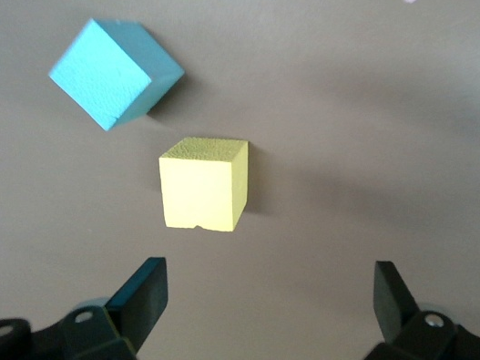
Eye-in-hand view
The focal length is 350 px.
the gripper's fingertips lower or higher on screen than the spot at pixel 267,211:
lower
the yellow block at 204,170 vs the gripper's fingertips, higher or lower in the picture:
higher
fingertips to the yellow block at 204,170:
14 cm
